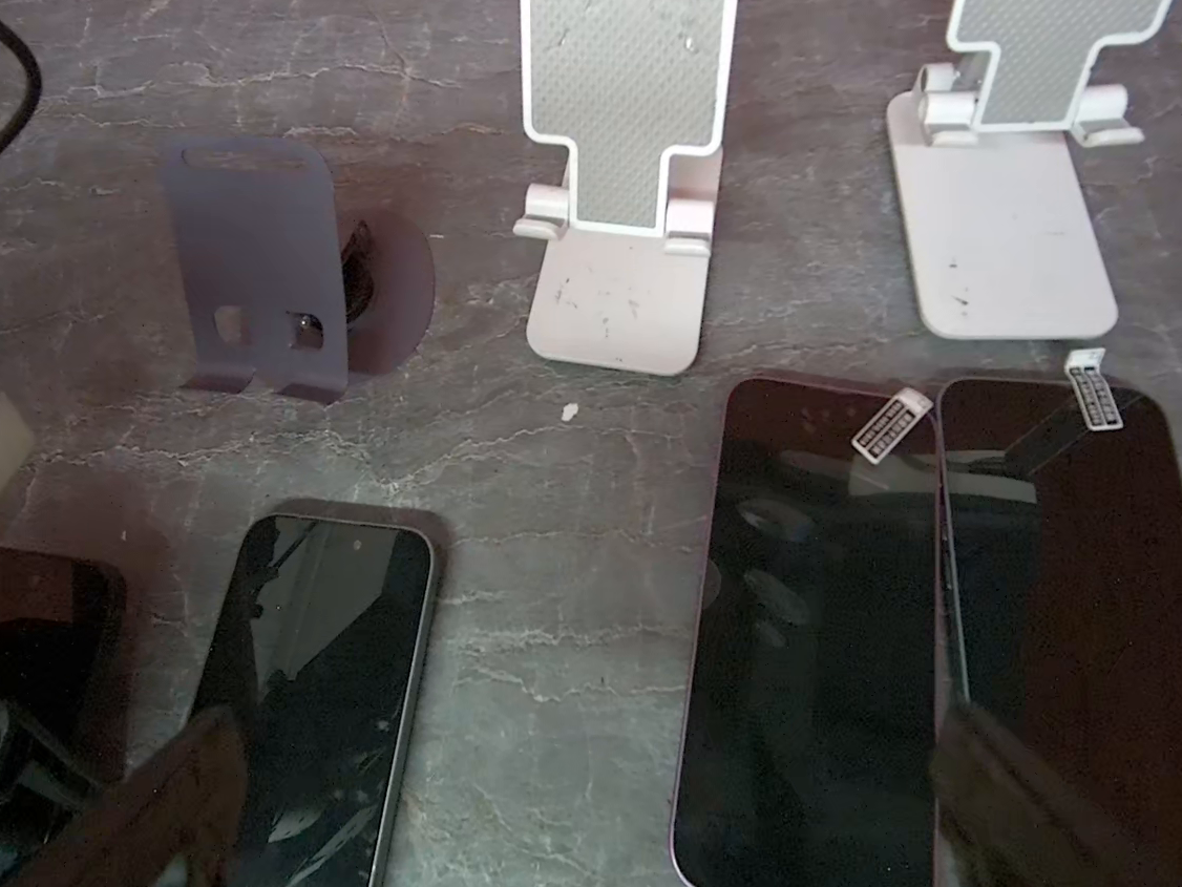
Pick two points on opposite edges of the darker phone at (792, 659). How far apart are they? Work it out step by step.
True span ≈ 7.0 cm
Edge pixels: (695, 652), (935, 670)
Span in the image = sqrt((935 - 695)^2 + (670 - 652)^2) = 241 px
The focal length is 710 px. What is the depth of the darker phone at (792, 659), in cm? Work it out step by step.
Distance = focal length * true span / span in the image = 710 * 7.0 / 241 = 20.6 cm
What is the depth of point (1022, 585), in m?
0.216
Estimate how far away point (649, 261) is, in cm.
28.3
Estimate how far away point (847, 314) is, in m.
0.272
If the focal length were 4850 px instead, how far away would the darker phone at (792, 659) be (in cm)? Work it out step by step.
Distance = focal length * true span / span in the image = 4850 * 7.0 / 241 = 140.9 cm
